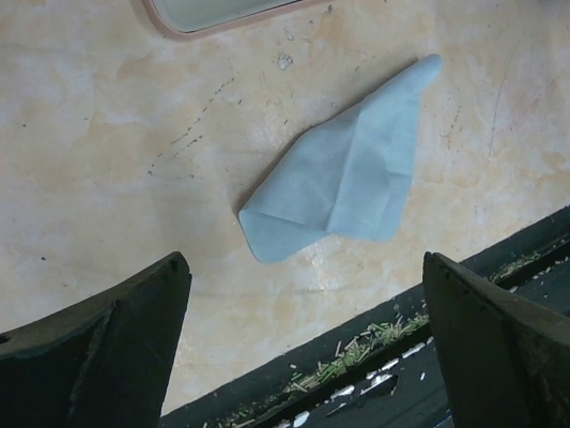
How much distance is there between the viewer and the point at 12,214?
196 millimetres

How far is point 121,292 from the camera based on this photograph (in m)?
0.11

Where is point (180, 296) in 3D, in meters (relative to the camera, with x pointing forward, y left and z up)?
(0.142, 0.035, -0.028)

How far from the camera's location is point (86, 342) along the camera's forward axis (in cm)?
8.3

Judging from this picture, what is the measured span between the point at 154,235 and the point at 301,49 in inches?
5.23

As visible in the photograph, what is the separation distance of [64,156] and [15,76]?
0.131ft

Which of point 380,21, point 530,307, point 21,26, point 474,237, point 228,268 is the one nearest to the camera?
point 530,307

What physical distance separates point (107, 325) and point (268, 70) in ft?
0.59

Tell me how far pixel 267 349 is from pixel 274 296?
32 millimetres

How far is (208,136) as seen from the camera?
225 mm

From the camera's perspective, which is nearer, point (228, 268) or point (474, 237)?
point (228, 268)

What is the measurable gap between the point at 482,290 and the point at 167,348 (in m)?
0.09

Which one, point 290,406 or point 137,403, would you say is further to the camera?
point 290,406

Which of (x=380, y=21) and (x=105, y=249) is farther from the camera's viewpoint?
(x=380, y=21)

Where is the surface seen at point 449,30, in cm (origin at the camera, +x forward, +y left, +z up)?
(27.8, -11.3, 12.6)

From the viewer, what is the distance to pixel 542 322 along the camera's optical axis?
8.3 cm

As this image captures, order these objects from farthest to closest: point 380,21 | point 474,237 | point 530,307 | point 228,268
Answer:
1. point 474,237
2. point 380,21
3. point 228,268
4. point 530,307

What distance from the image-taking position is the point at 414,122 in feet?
0.90

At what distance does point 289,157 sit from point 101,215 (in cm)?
10.2

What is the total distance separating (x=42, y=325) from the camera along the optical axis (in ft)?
0.29

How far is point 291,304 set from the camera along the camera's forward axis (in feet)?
0.83

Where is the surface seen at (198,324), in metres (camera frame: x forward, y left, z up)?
(0.233, 0.048, -0.061)

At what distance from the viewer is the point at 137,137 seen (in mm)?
212
